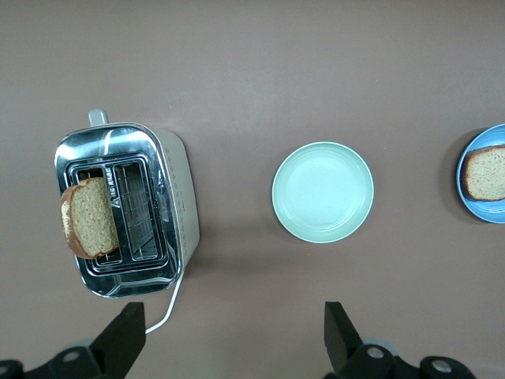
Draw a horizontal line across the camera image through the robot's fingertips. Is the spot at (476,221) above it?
Yes.
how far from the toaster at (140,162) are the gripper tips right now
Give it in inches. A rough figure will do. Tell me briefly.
12 inches, roughly.
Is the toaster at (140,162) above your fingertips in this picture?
Yes.
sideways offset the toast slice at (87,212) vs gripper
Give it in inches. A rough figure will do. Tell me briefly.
From here, 8 inches left.
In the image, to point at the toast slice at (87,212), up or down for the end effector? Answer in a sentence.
The gripper should go up.
